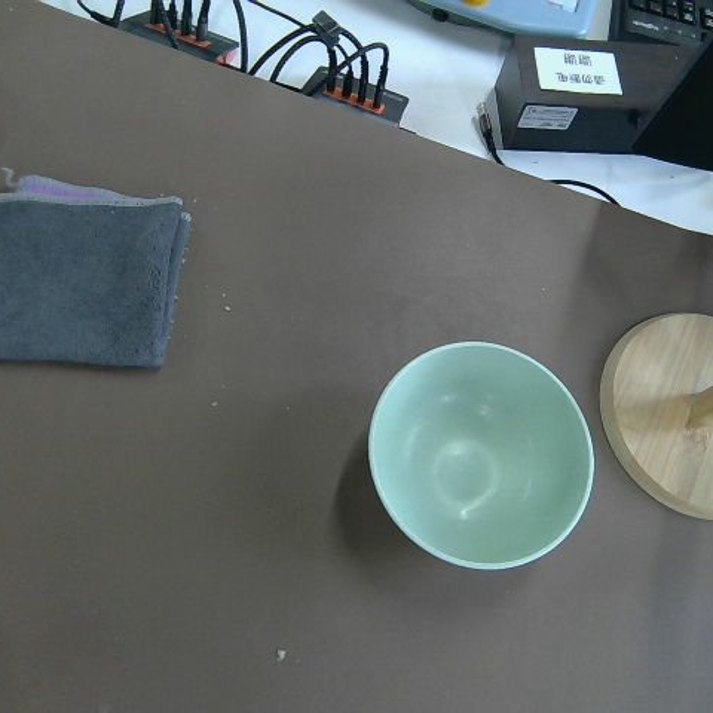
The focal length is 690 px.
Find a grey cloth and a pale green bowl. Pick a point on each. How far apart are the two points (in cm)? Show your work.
Grey cloth: pixel (77, 263), depth ~ 45.2 cm
Pale green bowl: pixel (480, 441), depth ~ 44.7 cm
Difference in the image plane ~ 28.9 cm
Depth difference = 45.2 - 44.7 = 0.5 cm
Total distance = sqrt(difference in the image plane**2 + depth difference**2) = sqrt(28.9**2 + 0.5**2) = 28.9 cm
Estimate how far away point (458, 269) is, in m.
0.505
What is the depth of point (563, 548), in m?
0.444
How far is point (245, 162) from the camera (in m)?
0.510
